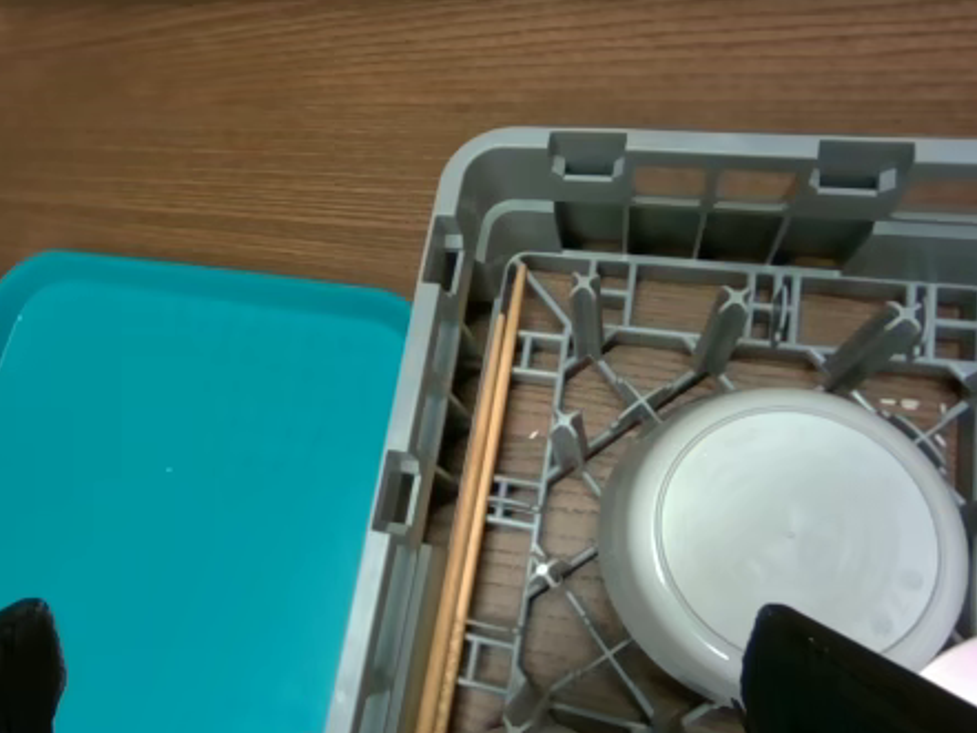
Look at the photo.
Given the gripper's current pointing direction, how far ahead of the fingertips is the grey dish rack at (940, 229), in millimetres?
200 millimetres
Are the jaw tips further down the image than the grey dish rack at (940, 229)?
yes
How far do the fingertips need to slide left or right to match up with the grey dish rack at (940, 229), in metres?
right 0.205 metres
